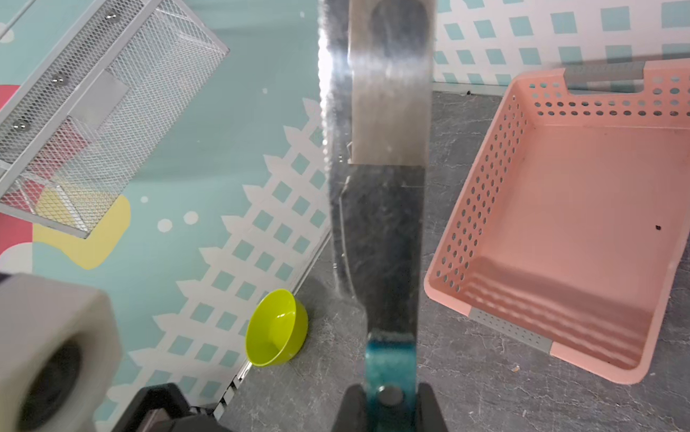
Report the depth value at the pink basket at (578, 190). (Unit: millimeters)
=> Looks like 397 millimeters.
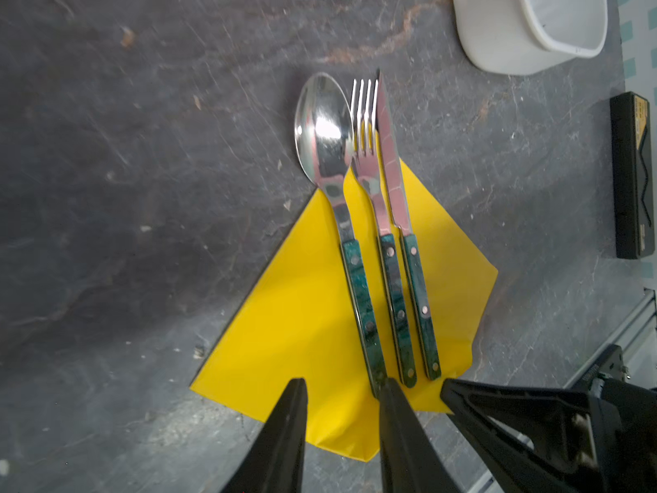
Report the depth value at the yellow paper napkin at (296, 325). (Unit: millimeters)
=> Looks like 182 millimeters.
